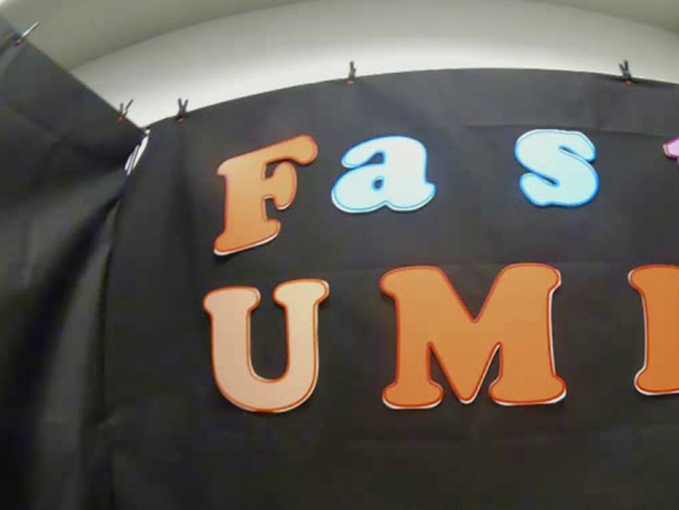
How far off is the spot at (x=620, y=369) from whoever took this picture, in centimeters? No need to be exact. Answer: 67 centimeters
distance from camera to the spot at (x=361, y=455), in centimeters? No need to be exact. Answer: 71 centimeters
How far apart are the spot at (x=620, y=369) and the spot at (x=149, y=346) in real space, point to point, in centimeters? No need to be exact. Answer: 99 centimeters
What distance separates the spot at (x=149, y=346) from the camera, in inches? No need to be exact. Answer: 36 inches
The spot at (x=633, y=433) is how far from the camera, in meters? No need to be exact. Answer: 0.61 meters
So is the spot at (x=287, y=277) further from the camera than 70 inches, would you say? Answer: no
